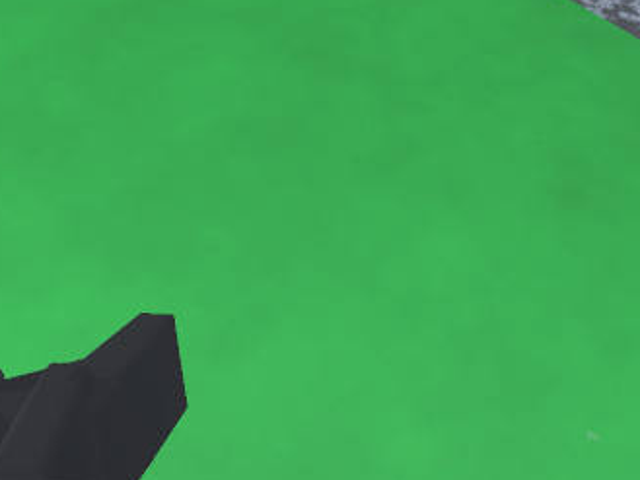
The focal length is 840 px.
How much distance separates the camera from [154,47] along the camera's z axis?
0.34m

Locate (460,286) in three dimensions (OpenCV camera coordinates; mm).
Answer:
(45, 15, 269)

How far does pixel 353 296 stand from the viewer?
26.5 cm

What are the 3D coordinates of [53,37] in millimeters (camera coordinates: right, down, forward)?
(-115, -83, 336)

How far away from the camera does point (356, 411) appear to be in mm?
239

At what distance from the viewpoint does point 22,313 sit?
253mm

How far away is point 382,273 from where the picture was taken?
27.1 centimetres

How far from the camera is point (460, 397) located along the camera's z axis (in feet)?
0.80

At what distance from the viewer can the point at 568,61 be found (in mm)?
349

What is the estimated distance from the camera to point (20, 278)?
0.857 feet

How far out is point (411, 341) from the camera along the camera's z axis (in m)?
0.26
